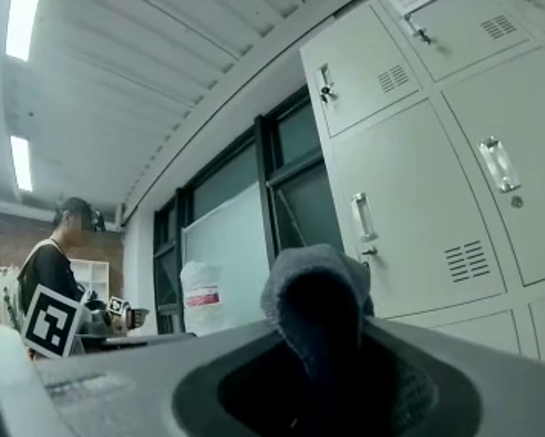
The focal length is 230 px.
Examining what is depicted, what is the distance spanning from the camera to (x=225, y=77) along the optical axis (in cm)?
193.8

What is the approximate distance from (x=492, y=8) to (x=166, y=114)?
106.16 inches

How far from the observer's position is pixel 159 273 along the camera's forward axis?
3.513 metres

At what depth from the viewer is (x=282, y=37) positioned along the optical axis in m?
1.482

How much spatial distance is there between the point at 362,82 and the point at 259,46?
158.1 cm

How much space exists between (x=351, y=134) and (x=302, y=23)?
1.458 meters

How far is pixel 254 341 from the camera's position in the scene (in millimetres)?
81

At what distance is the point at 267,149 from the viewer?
1.964 meters

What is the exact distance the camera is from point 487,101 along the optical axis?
0.289 m

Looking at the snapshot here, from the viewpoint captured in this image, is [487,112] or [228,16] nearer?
[487,112]

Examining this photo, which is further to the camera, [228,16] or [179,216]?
[179,216]

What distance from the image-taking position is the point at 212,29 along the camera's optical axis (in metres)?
1.502

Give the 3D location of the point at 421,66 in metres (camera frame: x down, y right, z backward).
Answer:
(-0.359, 0.332, -0.396)

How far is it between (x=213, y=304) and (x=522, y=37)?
5.632 ft

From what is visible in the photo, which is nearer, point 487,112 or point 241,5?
point 487,112

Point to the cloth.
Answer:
(314, 295)

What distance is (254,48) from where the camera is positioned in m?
1.681

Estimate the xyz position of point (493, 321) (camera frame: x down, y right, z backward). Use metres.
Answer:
(0.190, 0.360, -0.263)
